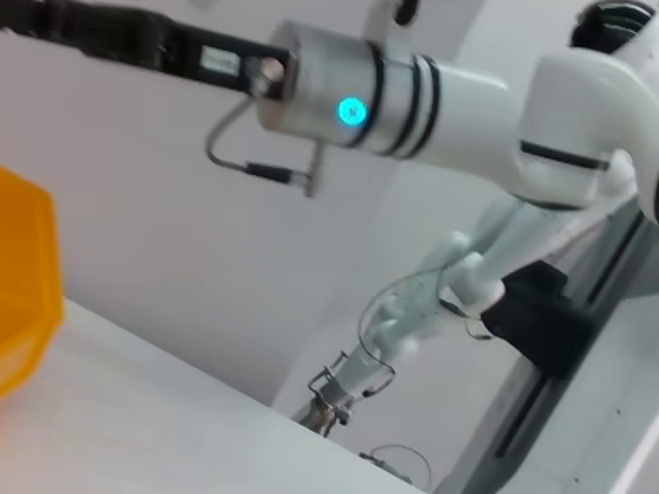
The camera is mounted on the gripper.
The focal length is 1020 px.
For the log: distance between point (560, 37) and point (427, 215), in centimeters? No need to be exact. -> They're about 49 centimeters apart.
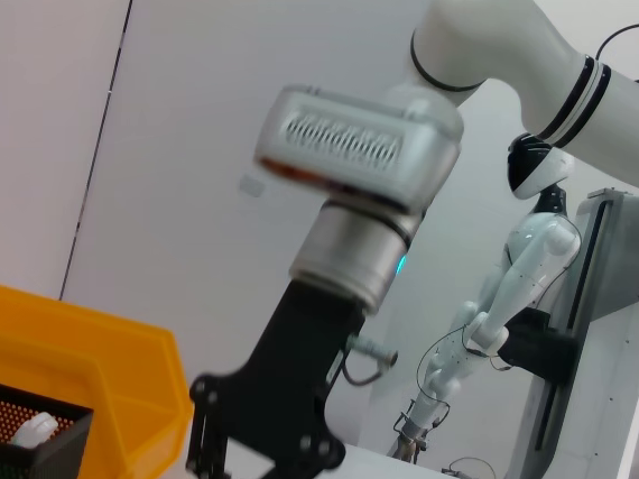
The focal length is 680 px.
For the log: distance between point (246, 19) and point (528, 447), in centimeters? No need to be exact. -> They're about 157 centimeters apart.
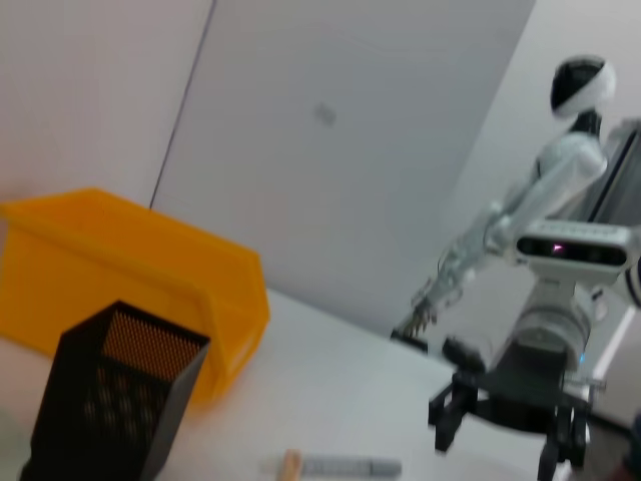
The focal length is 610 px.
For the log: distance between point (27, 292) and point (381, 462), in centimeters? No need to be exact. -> They're about 33 centimeters apart.
